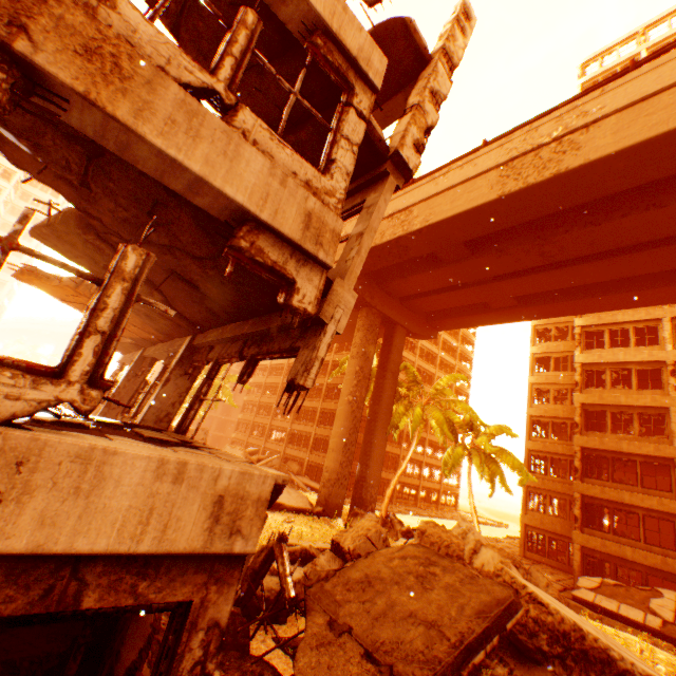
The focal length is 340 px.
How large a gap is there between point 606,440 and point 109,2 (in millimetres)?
28984

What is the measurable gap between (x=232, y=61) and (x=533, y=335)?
36154 millimetres

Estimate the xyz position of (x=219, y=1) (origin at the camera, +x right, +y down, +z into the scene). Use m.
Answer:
(-1.57, -4.46, 4.48)

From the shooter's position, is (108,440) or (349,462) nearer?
(108,440)

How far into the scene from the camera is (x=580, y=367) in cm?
2483

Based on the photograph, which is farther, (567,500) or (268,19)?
(567,500)

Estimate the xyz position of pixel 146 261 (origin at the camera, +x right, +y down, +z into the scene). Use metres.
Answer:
(-1.60, -0.64, 2.82)

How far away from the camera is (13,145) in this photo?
4.08 metres

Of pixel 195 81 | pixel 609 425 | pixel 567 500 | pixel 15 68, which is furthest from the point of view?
pixel 567 500

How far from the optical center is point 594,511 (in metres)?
24.3

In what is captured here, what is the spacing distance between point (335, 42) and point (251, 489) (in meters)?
5.52

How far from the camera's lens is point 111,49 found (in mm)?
2645

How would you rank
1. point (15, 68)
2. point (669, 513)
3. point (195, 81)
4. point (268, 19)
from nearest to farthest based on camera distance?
point (15, 68) < point (195, 81) < point (268, 19) < point (669, 513)

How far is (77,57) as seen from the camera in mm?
2490

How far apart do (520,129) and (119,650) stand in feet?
63.2

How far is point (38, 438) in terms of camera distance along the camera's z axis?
7.10ft

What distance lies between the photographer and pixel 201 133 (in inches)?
121

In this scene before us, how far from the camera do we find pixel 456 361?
172 ft

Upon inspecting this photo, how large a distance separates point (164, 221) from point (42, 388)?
279 centimetres

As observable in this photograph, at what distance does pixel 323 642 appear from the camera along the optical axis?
183 inches

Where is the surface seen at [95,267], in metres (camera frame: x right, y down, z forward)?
(-4.71, -1.37, 6.57)

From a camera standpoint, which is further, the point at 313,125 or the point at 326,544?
the point at 326,544

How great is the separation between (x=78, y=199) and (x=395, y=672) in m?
7.35
